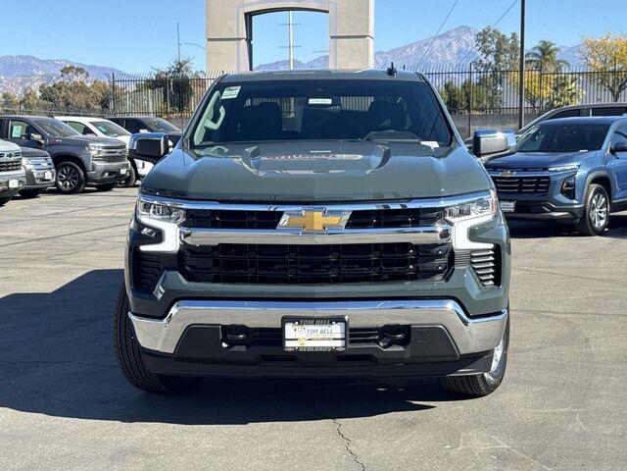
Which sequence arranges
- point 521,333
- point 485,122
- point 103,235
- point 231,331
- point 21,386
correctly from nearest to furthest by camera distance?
point 231,331 → point 21,386 → point 521,333 → point 103,235 → point 485,122

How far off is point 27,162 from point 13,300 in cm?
1133

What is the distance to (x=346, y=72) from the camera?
698 centimetres

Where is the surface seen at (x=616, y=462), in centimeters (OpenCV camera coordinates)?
(147, 110, 449)

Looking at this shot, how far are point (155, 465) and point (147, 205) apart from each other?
4.44 ft

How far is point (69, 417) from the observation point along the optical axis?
5246 mm

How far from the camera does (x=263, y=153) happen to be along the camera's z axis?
18.0ft

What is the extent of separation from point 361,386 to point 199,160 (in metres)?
1.73

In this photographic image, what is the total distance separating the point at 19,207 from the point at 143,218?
47.1 ft

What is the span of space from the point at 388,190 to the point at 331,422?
1.36 metres

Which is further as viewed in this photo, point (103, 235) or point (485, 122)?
point (485, 122)

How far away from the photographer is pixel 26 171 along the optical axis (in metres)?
19.3

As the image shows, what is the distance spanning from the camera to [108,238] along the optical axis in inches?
522

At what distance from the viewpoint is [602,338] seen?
22.9ft

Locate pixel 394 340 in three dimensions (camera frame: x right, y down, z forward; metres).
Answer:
(0.40, 0.52, 4.61)

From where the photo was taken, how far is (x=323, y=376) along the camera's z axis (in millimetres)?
4727

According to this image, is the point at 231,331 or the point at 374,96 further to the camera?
the point at 374,96

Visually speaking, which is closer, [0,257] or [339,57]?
[0,257]

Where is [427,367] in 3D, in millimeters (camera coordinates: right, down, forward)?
(583, 674, 4738)

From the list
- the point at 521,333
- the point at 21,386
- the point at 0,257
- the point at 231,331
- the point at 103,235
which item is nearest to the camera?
the point at 231,331

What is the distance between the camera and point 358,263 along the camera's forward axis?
15.2 feet

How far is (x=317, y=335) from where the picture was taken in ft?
14.9

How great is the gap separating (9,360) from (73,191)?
16.0 metres
